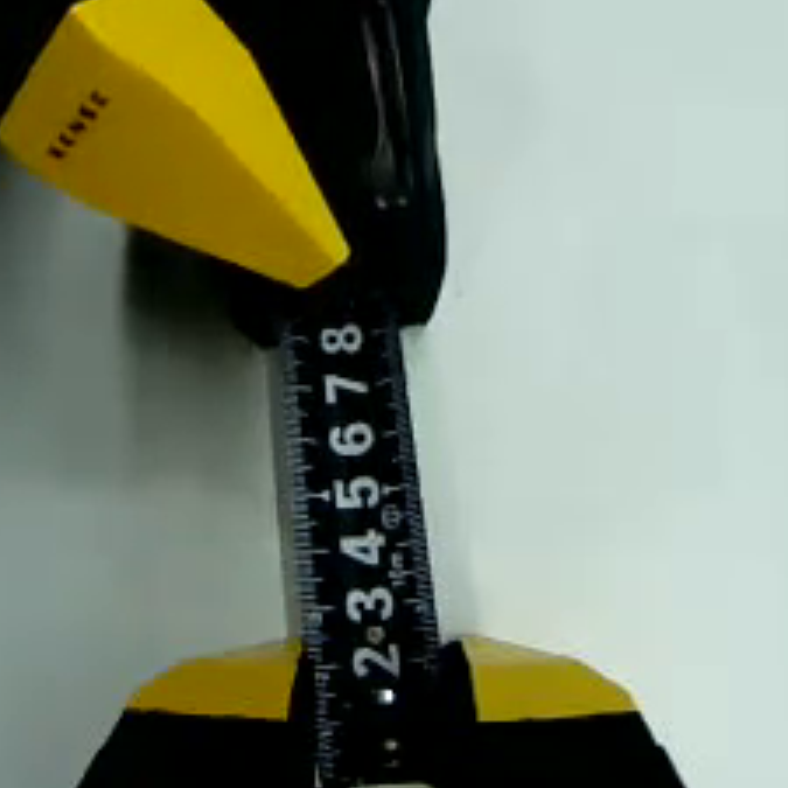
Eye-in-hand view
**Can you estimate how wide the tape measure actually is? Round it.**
The physical width of the tape measure comes out to 2 cm.

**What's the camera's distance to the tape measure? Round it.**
The range from the camera to the tape measure is 12 cm.

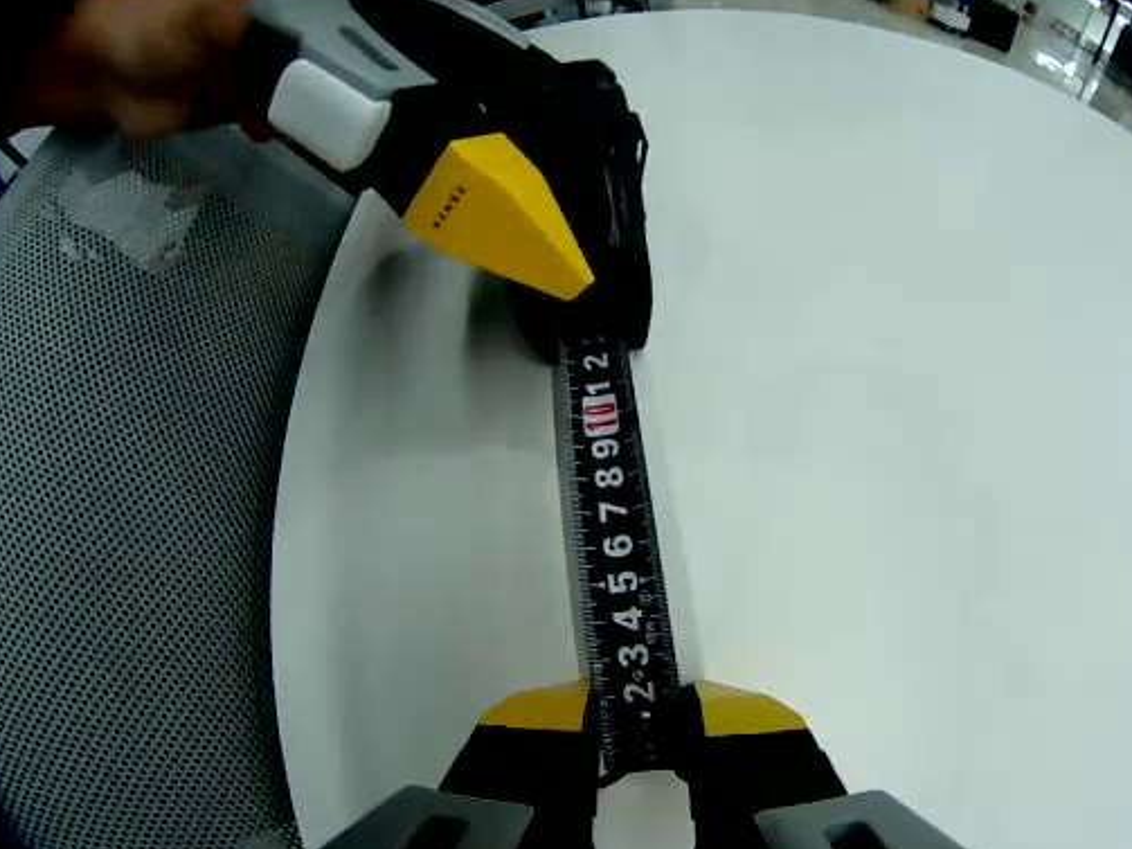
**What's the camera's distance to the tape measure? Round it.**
The range from the camera to the tape measure is 13 cm.

